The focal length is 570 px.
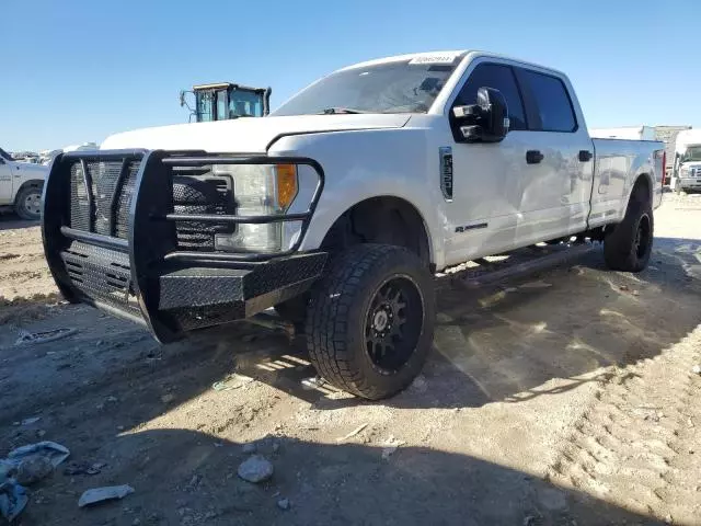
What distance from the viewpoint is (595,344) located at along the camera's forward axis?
163 inches

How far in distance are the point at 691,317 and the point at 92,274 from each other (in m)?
4.77

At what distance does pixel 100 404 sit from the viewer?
124 inches

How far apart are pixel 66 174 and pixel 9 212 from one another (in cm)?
1103

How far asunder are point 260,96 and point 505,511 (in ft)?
47.6

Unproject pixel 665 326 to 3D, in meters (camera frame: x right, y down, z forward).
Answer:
(2.59, 0.52, 4.66)

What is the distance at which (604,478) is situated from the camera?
245 cm

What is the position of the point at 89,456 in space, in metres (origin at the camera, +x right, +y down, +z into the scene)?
(-1.22, 0.91, 2.65)

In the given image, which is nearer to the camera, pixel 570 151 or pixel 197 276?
pixel 197 276

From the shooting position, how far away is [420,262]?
10.8 ft

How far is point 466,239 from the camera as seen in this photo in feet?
12.6

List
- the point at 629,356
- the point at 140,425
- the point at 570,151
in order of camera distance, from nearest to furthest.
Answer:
the point at 140,425 < the point at 629,356 < the point at 570,151

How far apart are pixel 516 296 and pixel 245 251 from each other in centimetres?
356

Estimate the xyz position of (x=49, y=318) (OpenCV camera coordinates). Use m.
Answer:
(-2.54, 0.47, 4.78)

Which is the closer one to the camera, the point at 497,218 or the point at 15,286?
the point at 497,218

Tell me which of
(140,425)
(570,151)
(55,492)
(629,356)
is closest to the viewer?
(55,492)

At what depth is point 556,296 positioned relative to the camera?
556 centimetres

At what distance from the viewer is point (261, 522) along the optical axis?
2.17 meters

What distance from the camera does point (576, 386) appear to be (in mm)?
3398

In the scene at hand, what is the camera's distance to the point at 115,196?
114 inches

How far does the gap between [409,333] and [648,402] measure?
1.40 metres

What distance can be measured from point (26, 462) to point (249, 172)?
1621mm

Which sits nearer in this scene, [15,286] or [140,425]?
[140,425]
